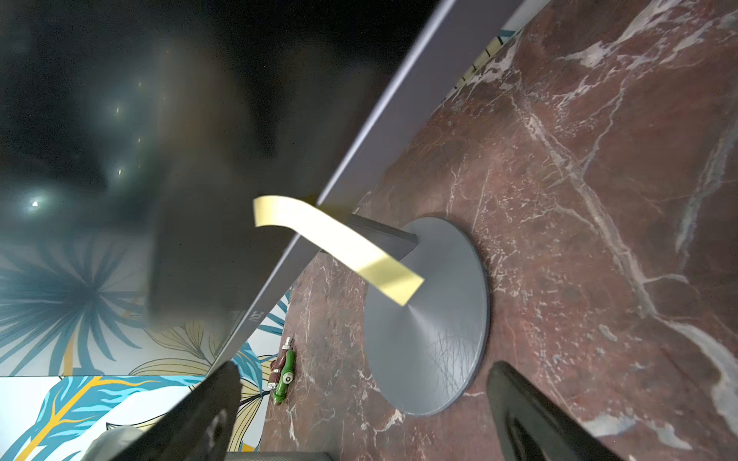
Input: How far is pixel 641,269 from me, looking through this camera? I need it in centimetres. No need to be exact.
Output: about 15 cm
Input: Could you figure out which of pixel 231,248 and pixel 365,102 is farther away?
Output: pixel 231,248
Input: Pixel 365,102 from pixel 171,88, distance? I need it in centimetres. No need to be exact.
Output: about 5 cm
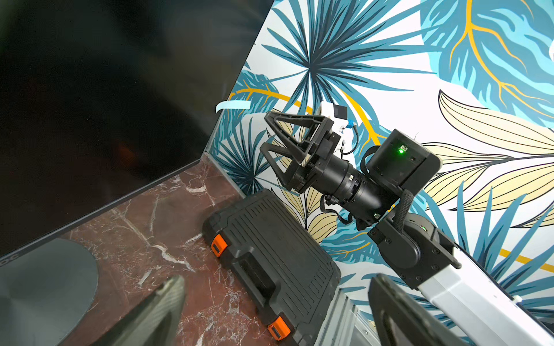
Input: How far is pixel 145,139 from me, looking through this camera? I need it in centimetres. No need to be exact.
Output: about 27 cm
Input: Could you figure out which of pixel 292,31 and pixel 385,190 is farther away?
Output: pixel 292,31
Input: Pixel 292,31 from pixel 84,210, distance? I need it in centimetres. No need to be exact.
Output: about 60 cm
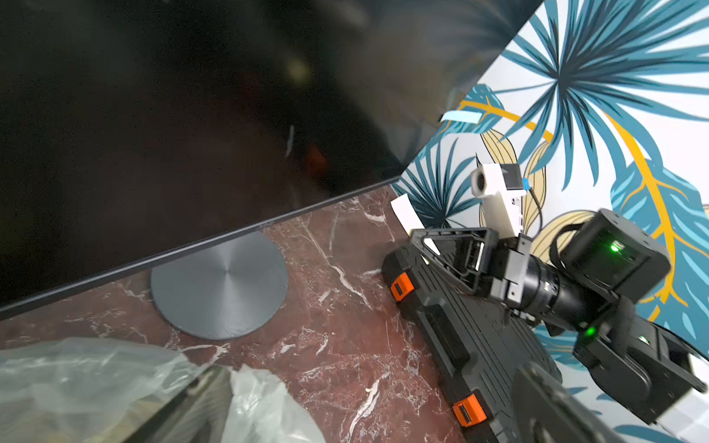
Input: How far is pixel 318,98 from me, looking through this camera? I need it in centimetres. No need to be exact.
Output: about 25 cm
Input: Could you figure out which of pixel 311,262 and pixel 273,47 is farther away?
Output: pixel 311,262
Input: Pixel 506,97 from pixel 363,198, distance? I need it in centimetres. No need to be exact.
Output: about 42 cm
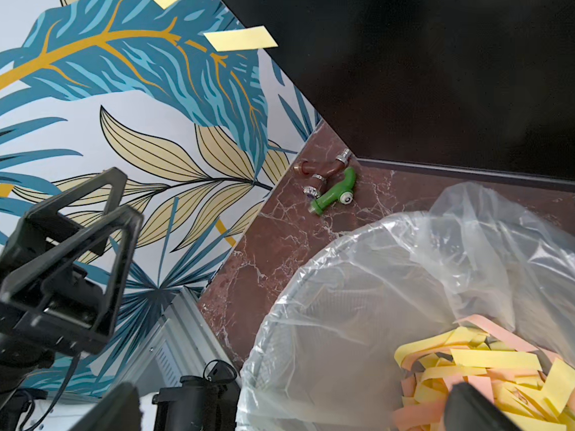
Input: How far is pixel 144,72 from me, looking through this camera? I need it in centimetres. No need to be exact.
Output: about 55 cm
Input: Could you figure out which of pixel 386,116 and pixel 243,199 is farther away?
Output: pixel 243,199
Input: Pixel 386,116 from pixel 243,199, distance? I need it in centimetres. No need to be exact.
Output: about 52 cm
